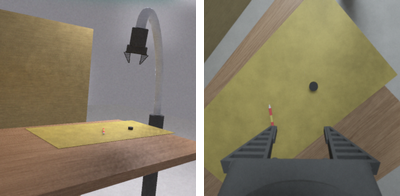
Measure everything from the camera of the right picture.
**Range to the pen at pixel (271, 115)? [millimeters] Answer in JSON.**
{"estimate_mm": 496}

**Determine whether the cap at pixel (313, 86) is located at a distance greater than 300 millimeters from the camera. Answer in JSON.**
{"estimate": true}

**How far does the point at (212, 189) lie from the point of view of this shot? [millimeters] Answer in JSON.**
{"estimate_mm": 598}

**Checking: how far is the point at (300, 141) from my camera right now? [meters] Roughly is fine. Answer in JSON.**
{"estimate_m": 0.52}

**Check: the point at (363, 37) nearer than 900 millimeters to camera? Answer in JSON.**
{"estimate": true}

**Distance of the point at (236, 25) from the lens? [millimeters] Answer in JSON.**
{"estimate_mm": 1072}

